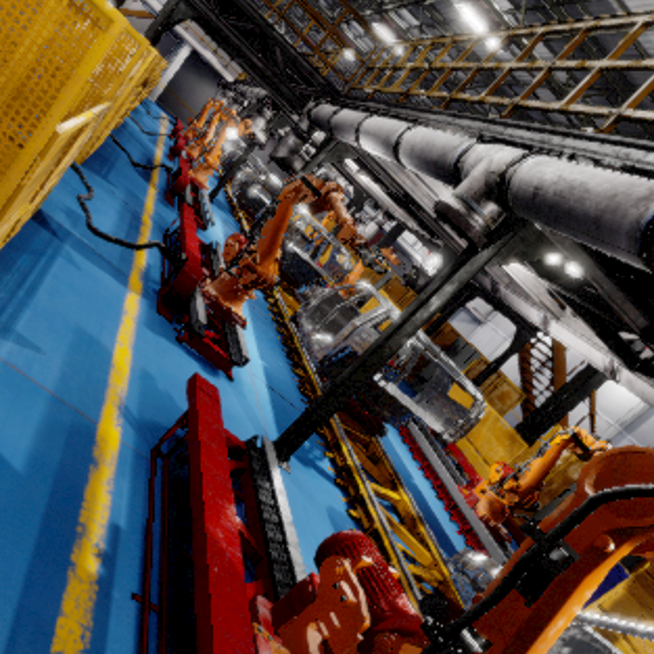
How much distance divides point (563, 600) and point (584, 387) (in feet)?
51.5

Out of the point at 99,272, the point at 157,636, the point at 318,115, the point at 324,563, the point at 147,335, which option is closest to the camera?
the point at 324,563

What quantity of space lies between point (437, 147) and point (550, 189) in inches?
96.9

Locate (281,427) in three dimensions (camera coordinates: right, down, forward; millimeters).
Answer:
(-613, 1279, 8265)

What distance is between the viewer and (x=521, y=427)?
17661mm

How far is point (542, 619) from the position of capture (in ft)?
8.20

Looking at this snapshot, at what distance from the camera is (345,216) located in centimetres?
840

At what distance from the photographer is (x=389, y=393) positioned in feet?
32.3

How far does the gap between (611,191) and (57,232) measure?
18.7 feet

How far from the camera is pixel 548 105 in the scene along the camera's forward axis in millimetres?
7866

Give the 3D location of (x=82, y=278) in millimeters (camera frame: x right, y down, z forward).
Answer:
(-2692, -513, 7071)

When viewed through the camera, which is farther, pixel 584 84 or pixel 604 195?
pixel 584 84

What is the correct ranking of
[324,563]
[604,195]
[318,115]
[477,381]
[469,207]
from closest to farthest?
[324,563] < [604,195] < [469,207] < [318,115] < [477,381]

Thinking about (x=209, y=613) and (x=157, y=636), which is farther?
(x=157, y=636)

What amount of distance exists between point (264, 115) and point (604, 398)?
26007 mm

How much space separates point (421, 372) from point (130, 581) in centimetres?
2009

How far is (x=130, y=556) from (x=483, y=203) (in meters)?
4.41

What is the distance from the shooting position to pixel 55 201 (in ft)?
28.4

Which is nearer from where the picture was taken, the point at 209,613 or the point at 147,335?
the point at 209,613

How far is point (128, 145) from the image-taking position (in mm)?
18278

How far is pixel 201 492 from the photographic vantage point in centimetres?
380

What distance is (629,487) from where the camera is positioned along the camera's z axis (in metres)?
2.44

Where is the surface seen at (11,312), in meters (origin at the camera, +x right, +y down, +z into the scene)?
(-2.58, -0.12, 5.14)
